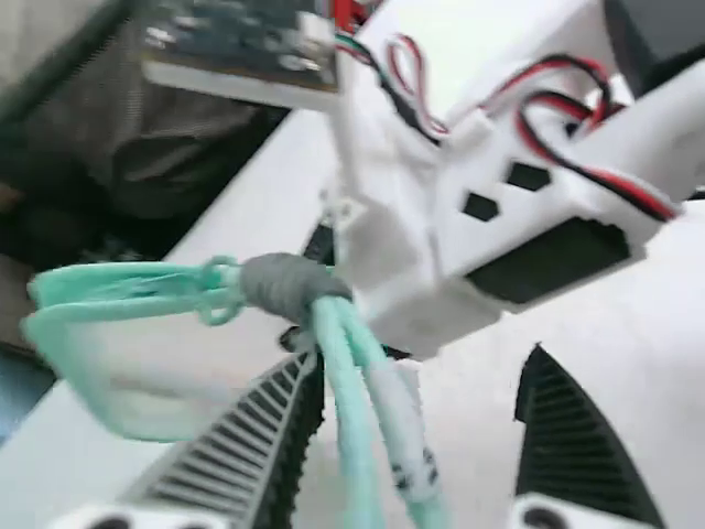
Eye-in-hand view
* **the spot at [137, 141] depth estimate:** 75cm
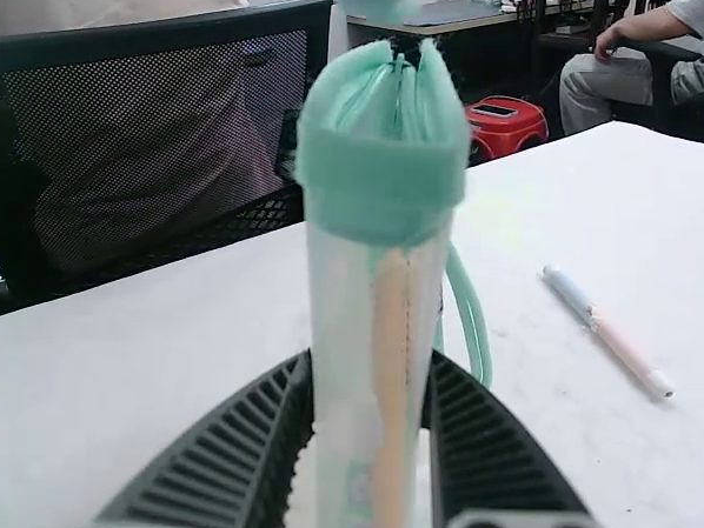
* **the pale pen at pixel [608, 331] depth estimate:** 36cm
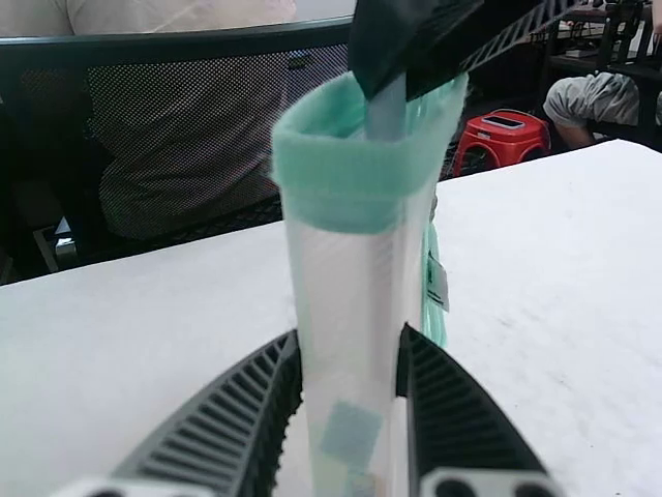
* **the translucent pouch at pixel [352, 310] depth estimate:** 12cm
